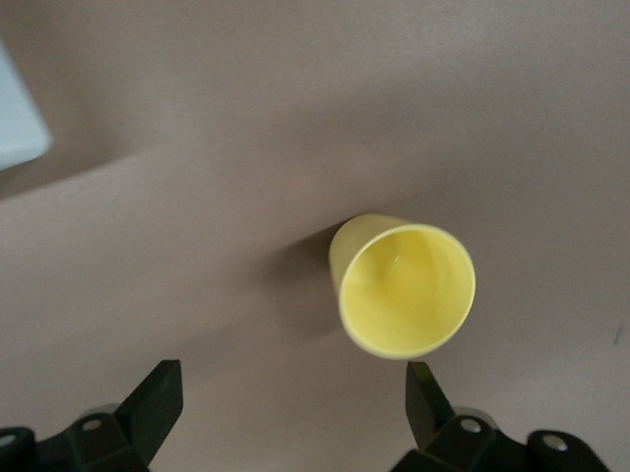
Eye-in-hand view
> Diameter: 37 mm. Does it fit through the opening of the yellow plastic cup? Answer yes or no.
Yes
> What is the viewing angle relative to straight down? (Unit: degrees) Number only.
17
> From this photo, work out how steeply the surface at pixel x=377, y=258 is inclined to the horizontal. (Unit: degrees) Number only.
1
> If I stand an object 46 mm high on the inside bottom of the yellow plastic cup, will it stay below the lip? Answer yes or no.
Yes
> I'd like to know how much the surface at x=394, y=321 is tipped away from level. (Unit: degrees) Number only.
78
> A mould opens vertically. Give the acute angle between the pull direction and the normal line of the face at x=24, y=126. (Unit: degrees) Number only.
76
